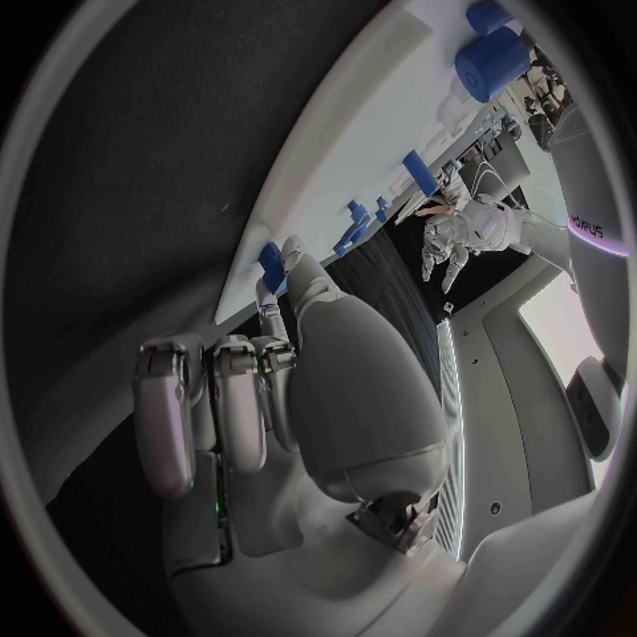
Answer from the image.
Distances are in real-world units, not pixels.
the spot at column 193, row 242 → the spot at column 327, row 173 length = 3 inches
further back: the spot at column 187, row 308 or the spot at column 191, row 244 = the spot at column 187, row 308
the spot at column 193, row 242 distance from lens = 3 inches
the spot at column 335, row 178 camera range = 3 inches
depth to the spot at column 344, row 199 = 5 inches
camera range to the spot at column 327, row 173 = 3 inches
